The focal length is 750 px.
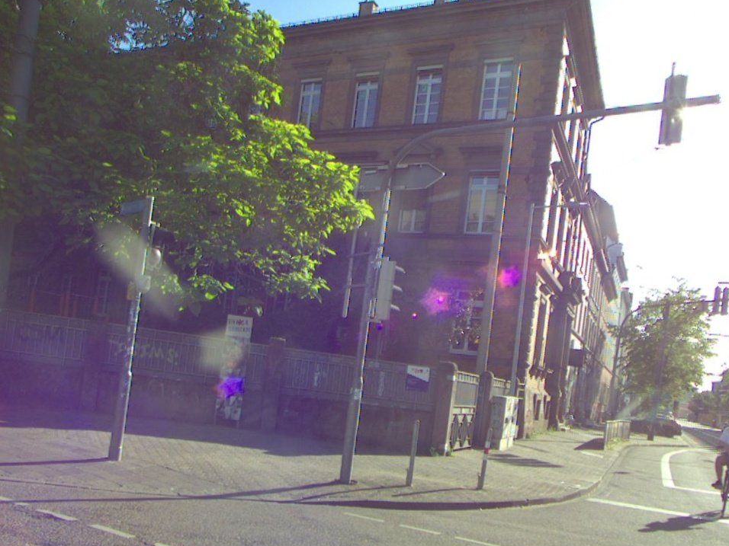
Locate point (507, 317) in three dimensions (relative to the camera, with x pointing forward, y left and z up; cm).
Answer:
(2746, -508, -156)

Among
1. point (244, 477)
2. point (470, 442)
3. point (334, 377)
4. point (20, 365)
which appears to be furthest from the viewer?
point (470, 442)

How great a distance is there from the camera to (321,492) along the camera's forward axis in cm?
982

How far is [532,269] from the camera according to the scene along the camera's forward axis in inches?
1073

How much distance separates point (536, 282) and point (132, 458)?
1949 centimetres

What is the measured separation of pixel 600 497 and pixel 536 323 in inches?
567

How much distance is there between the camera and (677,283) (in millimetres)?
60861

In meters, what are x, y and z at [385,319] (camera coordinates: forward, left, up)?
(10.56, -0.28, -0.63)

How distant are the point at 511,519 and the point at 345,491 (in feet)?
7.71

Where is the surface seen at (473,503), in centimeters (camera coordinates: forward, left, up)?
(1083, -159, -324)

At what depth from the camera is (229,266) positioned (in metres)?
13.1

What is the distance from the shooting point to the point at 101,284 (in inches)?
1485

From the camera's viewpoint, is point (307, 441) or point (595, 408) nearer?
point (307, 441)

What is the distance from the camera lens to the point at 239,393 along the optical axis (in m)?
14.8

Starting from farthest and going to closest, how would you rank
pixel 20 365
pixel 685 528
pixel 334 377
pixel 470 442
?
pixel 470 442 > pixel 334 377 > pixel 20 365 > pixel 685 528

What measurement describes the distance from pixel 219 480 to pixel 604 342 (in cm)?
6196

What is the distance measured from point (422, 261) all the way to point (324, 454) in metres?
16.4

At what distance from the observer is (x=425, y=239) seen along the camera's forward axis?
2937 cm

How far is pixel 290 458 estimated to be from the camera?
1244 centimetres

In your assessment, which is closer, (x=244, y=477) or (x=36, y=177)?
(x=244, y=477)

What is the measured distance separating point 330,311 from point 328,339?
509 centimetres

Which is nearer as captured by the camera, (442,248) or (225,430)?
(225,430)

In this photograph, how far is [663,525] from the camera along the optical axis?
37.8 feet
